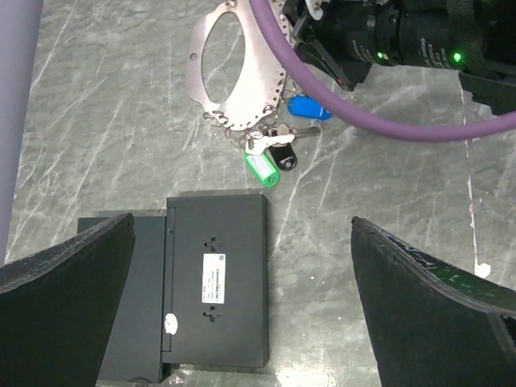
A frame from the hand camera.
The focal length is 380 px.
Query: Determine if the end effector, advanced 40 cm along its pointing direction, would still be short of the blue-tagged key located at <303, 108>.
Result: no
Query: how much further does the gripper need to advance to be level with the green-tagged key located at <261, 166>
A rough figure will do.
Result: 18 cm
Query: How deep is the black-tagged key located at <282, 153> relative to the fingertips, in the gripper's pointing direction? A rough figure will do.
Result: 19 cm
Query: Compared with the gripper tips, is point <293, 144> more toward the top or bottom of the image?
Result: top
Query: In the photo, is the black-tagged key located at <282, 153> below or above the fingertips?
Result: above
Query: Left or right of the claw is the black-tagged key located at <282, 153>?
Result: right
